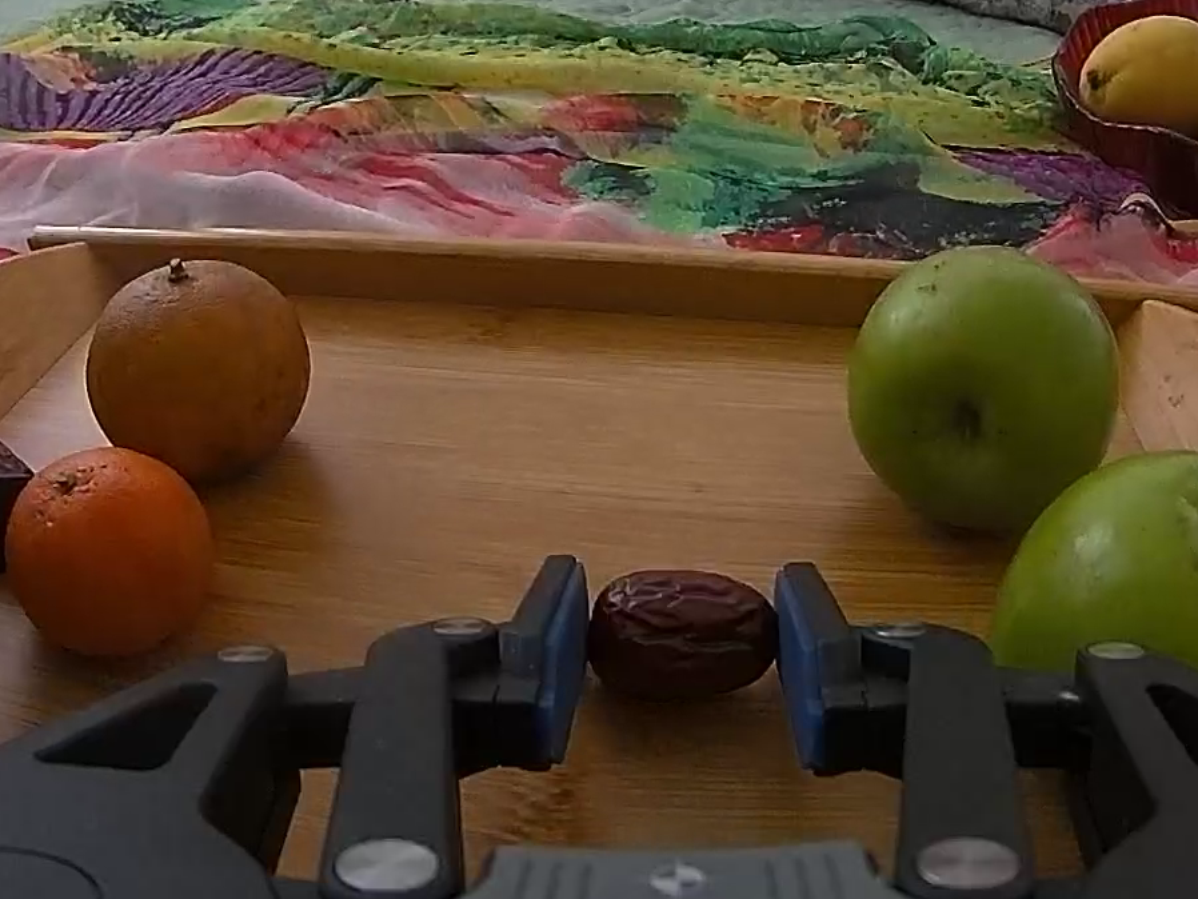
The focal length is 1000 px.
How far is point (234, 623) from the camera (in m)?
0.170
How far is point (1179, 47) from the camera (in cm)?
40.2
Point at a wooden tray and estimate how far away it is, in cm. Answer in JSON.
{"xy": [504, 402], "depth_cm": 23.5}
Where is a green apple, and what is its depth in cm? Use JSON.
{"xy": [978, 360], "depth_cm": 17.8}
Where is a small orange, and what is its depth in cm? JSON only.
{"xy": [104, 535], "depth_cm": 14.7}
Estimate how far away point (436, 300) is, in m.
0.274
